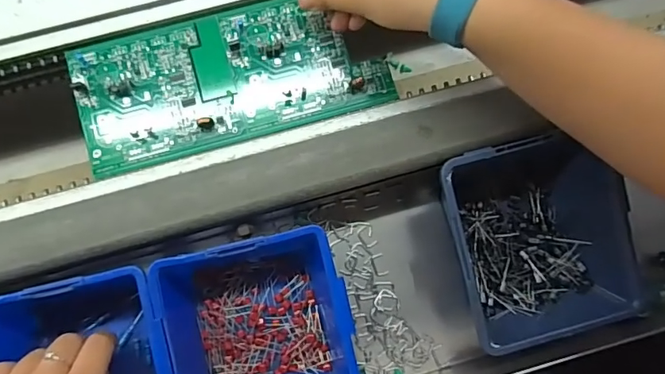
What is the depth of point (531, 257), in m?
0.314
